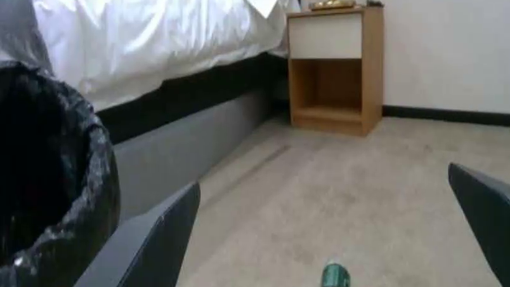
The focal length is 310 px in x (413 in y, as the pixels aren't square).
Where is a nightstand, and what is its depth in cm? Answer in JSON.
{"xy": [326, 75], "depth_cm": 179.3}
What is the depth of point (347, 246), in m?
0.777
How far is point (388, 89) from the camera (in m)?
1.672
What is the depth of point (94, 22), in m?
0.766
